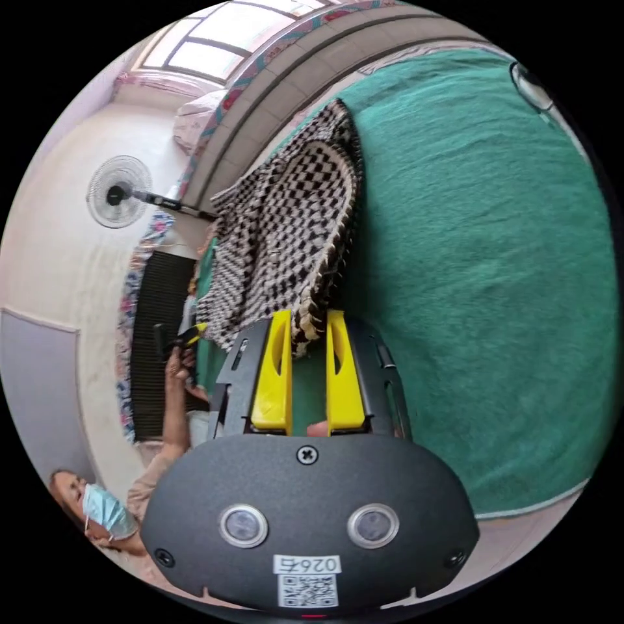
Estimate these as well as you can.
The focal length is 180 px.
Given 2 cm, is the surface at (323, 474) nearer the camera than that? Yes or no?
no
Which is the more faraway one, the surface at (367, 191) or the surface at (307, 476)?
surface at (367, 191)
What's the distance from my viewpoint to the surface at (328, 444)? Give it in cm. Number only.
4.9
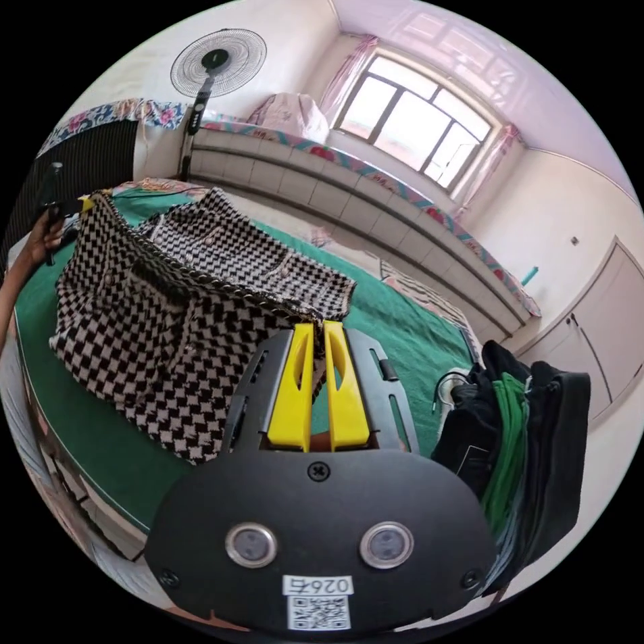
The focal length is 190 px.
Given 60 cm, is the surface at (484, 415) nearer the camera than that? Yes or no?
yes
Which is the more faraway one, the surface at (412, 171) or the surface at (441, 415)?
surface at (412, 171)
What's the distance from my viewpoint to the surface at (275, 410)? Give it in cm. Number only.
6.9
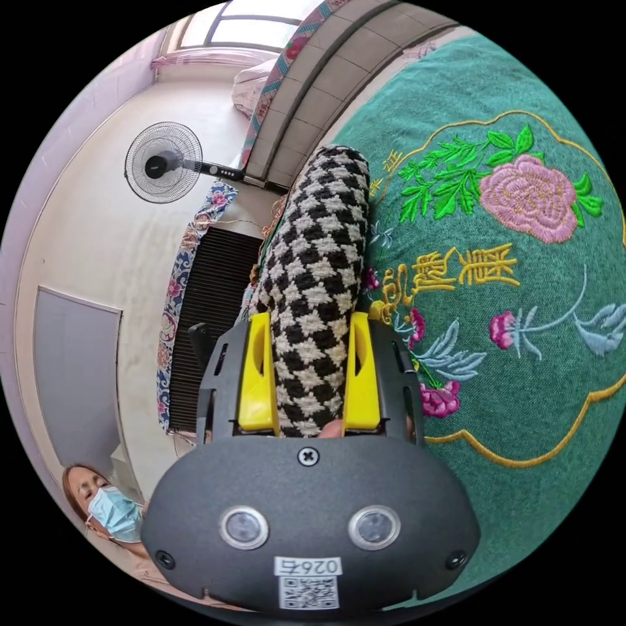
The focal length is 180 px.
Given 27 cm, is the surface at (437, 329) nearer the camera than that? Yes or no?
yes
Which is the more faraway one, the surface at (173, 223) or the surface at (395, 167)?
surface at (173, 223)
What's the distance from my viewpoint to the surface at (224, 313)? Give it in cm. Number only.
116.2
